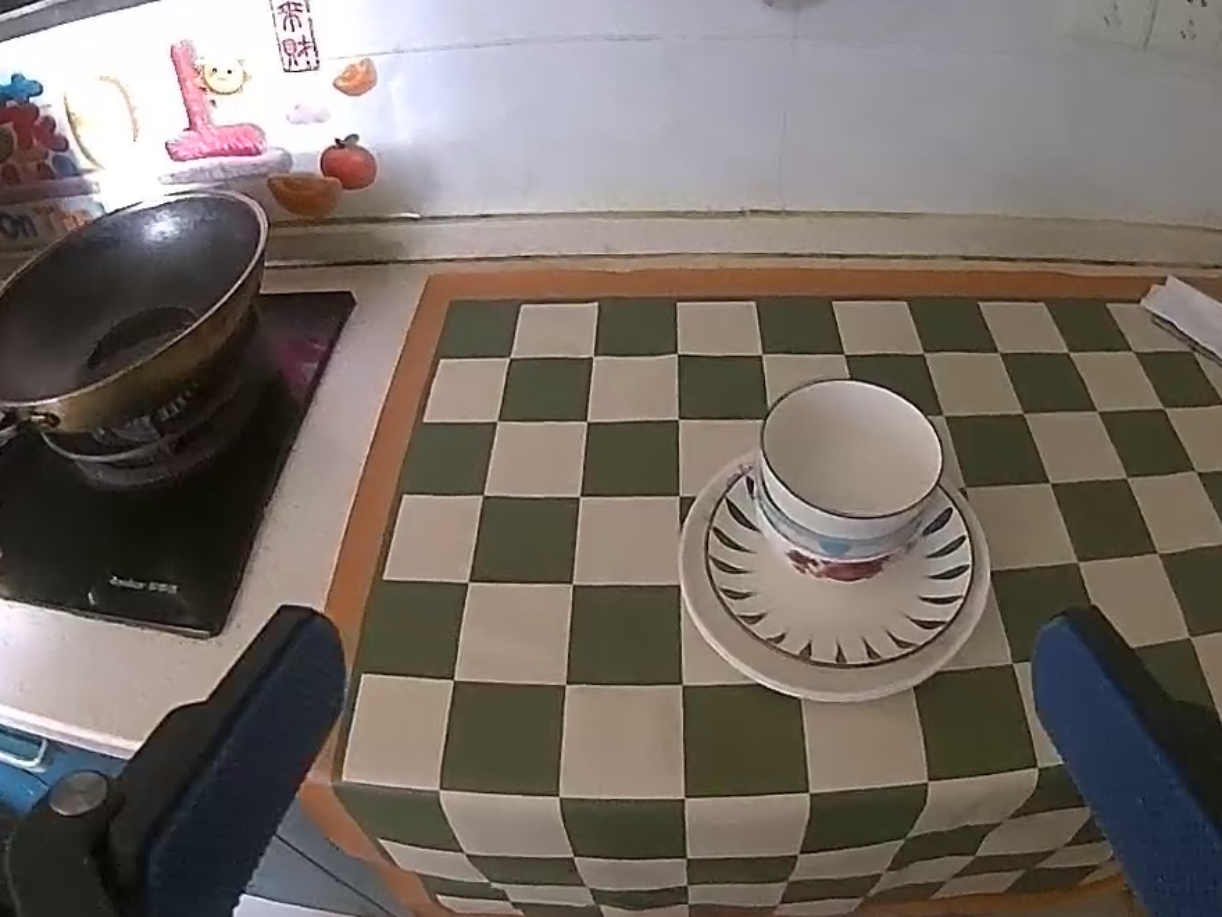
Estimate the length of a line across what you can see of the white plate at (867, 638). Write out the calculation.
Actual size ≈ 20.5 cm
Opposite edges: (679, 561), (985, 609)
Size in the image = √((985 − 679)² + (609 − 561)²) = 310 px
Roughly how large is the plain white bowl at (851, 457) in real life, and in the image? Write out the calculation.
Actual size ≈ 10.9 cm
Opposite edges: (763, 436), (925, 509)
Size in the image = √((925 − 763)² + (509 − 436)²) = 178 px
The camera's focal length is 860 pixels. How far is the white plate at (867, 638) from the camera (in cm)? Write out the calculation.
Depth = focal length × actual size / size in the image = 860 × 20.5 / 310 = 56.9 cm
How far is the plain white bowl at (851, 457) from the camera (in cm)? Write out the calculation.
Depth = focal length × actual size / size in the image = 860 × 10.9 / 178 = 52.7 cm
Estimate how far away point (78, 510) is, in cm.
60.8
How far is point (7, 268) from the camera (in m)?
0.869
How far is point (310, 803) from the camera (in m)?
0.485
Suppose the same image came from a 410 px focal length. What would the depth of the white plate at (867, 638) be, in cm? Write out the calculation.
Depth = focal length × actual size / size in the image = 410 × 20.5 / 310 = 27.1 cm
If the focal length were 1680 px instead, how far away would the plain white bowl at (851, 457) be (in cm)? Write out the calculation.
Depth = focal length × actual size / size in the image = 1680 × 10.9 / 178 = 102.9 cm
